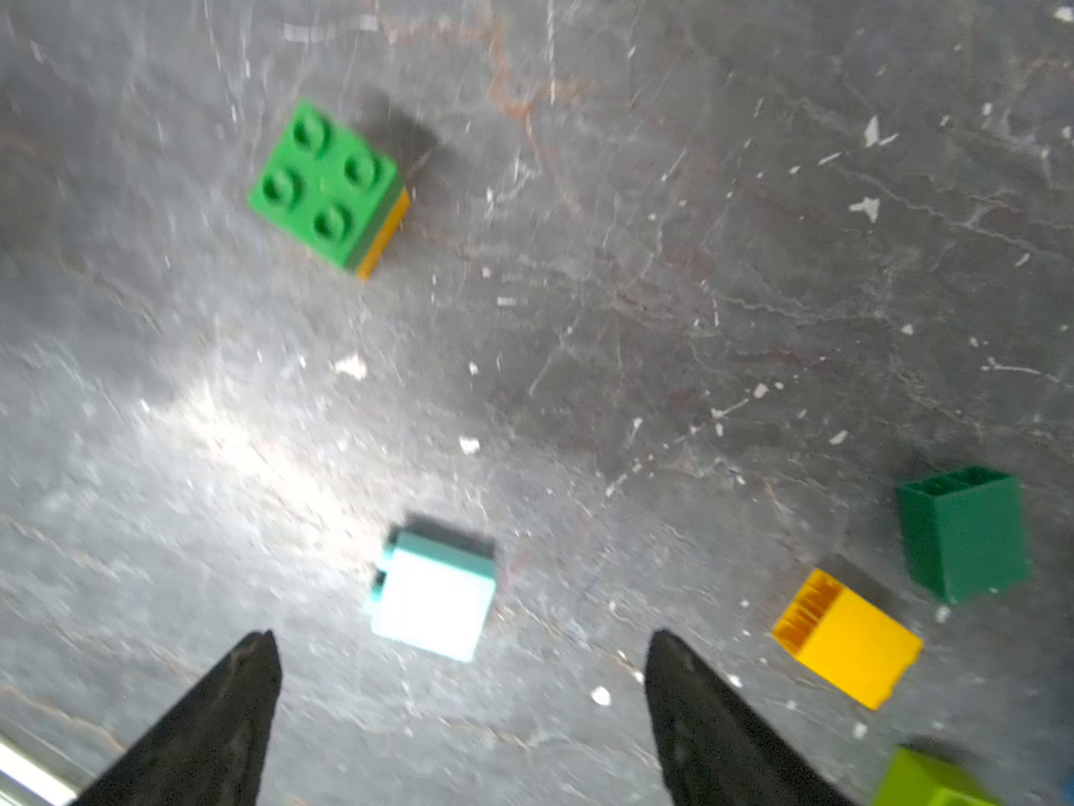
Is the light blue lego brick at pixel (431, 605) small enough across to fit a 8 cm opening?
Yes

How far apart, point to point, are the green brick at pixel (961, 508) and the yellow brick at pixel (853, 645)? Use cm.
~6.1 cm

